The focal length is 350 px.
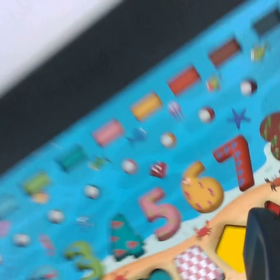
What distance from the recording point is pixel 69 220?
1.032 ft

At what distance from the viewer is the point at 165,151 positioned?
0.301 m

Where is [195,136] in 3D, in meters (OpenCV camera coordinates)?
(0.046, -0.003, 0.298)

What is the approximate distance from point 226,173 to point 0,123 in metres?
0.213

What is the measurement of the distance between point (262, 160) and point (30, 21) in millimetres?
237

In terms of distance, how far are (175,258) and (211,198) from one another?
0.057 meters

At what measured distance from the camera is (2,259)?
32.7cm

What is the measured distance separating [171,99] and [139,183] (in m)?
0.078

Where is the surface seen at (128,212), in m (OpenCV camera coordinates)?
(-0.010, 0.062, 0.301)

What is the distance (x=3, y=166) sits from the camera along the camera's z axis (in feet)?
1.096

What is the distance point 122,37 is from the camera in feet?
1.076

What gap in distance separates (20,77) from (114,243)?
0.175 meters

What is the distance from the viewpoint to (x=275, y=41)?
0.303 metres

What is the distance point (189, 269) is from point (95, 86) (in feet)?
0.589

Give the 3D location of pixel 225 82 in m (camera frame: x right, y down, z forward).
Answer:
(0.073, -0.049, 0.303)

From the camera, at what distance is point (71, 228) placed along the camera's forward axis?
31.3 centimetres

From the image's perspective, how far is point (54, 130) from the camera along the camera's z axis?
0.329 metres

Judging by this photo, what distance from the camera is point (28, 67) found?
33.3 cm
